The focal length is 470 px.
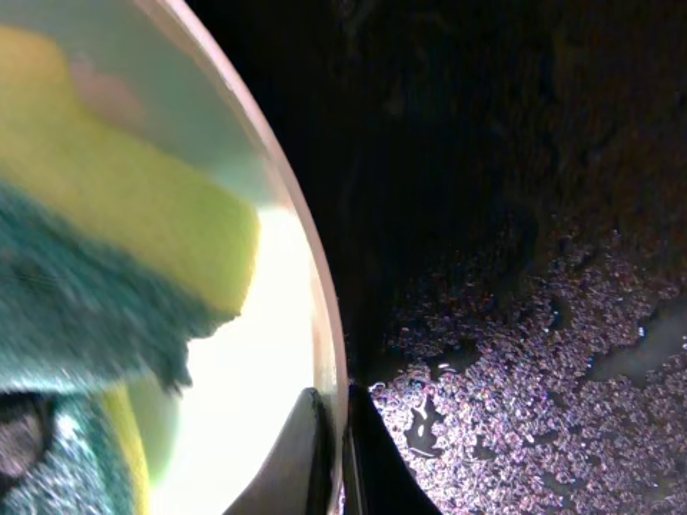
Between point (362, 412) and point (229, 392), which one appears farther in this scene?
point (229, 392)

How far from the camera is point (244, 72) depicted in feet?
0.286

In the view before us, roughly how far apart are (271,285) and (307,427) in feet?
0.119

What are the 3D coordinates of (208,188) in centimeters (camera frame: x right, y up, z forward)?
(-2.9, 1.5, 9.9)

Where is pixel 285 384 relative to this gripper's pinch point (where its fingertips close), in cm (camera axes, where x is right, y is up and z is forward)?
(-1.0, 0.5, 1.2)

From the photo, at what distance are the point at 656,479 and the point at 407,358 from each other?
62 mm

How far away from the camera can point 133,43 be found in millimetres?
90

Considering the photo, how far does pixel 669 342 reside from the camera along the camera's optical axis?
93 millimetres

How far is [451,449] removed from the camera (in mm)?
111

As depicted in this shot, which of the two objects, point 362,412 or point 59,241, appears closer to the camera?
point 362,412

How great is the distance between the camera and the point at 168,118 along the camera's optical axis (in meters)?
0.096

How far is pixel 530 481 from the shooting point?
11.1 centimetres

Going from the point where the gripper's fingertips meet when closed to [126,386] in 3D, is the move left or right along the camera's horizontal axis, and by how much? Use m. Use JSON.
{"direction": "left", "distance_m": 0.051}

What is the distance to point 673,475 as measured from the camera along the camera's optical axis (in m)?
0.104

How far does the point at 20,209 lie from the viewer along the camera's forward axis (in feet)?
0.343

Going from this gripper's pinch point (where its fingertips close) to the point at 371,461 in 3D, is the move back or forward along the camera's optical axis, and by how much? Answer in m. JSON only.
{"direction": "back", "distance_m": 0.031}

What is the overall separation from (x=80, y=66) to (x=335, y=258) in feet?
0.219

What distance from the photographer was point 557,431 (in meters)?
0.105

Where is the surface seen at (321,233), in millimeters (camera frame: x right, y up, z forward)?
(-5, 5, 97)

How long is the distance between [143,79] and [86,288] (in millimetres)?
50

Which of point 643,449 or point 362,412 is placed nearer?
point 362,412

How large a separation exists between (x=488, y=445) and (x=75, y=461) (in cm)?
10.7

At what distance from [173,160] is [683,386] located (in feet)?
0.381

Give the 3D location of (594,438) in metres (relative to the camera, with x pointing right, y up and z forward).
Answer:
(0.055, -0.040, 0.104)

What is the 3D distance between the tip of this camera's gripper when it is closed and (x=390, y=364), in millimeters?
20
